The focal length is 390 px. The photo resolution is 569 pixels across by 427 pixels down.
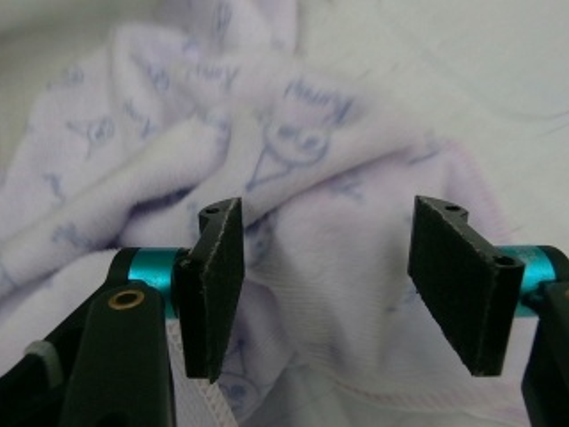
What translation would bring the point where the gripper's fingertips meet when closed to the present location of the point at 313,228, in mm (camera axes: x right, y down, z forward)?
(1, -1, 24)

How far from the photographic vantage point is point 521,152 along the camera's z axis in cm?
16.9

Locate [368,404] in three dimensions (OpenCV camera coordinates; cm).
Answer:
(2.8, 6.2, 12.6)

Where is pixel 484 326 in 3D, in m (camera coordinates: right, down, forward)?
(0.037, 0.021, 0.071)

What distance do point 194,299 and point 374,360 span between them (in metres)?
0.076

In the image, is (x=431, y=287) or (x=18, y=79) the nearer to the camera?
(x=431, y=287)

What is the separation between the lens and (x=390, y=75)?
0.209 m

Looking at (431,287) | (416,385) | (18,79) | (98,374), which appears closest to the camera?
(98,374)

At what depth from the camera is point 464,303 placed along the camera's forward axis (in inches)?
3.03

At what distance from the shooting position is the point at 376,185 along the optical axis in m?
0.154

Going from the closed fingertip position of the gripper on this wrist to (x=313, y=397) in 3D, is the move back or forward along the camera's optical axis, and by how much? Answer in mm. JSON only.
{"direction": "forward", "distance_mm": 22}

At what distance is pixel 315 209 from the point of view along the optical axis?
0.139 m

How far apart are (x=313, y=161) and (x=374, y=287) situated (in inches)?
1.94

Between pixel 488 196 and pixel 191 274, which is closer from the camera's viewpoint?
pixel 191 274

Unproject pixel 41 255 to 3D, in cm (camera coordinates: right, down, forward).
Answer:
(-9.5, 1.6, 15.1)

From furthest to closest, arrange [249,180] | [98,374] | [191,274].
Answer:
[249,180] > [191,274] > [98,374]

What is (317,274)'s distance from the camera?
13.1cm

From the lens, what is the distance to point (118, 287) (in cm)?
7.0

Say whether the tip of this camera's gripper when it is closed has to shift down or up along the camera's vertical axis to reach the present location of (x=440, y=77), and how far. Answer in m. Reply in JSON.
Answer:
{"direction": "up", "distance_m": 0.077}

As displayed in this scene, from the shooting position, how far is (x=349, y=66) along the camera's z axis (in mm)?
220

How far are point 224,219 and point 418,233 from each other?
5.1 centimetres

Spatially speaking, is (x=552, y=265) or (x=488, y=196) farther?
(x=488, y=196)

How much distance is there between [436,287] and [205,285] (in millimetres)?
53

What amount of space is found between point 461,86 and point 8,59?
1.167 ft

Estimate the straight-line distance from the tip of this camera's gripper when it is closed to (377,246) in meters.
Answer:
0.036

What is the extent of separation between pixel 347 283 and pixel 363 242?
0.053 ft

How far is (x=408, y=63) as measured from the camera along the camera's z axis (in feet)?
0.691
